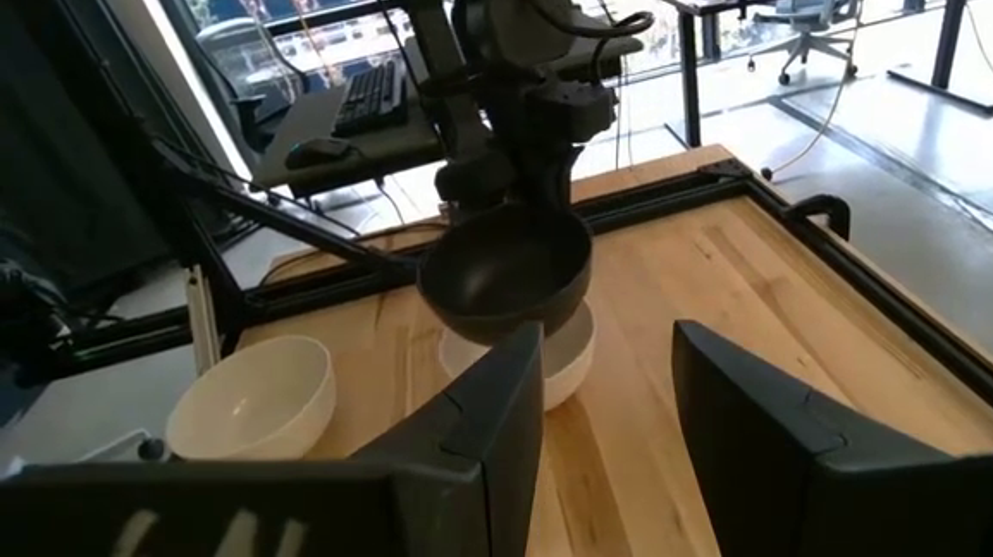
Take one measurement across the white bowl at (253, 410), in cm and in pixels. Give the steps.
Actual size ≈ 15.1 cm
Edges: (181, 398), (334, 398)
Size in the image = 334 - 181 = 153 px
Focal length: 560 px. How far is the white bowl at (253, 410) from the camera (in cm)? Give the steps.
Distance from the camera = focal length * actual size / size in the image = 560 * 15.1 / 153 = 55.3 cm
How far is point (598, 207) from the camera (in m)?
0.838
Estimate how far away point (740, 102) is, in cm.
342.8
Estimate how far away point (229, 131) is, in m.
3.100
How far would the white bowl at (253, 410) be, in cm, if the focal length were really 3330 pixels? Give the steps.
Distance from the camera = focal length * actual size / size in the image = 3330 * 15.1 / 153 = 328.6 cm
